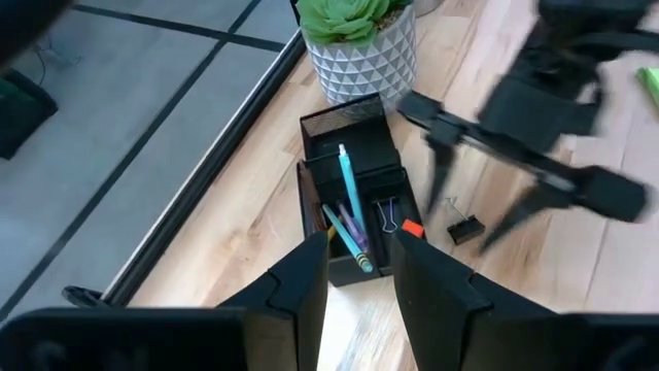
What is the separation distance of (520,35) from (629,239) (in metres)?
0.300

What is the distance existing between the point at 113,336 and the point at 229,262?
1.296 feet

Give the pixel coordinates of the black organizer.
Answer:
[359,172]

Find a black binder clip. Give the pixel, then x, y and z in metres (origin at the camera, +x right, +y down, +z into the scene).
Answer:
[465, 227], at (0.140, 0.041, 0.348)

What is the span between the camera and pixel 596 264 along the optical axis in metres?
0.310

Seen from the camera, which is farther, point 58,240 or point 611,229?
point 58,240

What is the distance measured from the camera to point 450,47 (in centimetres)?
48.0

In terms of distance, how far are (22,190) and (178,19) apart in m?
1.509

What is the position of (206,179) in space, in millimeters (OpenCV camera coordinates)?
(-176, -12, 466)

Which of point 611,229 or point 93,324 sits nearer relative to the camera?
point 93,324

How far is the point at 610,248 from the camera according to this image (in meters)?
0.313

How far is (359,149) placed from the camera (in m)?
0.432

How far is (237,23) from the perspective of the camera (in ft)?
7.219

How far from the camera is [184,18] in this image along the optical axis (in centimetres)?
239.8

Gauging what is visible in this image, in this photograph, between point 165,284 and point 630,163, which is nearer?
point 630,163

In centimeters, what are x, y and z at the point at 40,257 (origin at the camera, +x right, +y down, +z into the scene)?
(-148.7, 35.0, 168.2)

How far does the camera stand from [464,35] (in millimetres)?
484

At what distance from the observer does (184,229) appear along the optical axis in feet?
1.466

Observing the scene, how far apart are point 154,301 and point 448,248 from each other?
353 mm
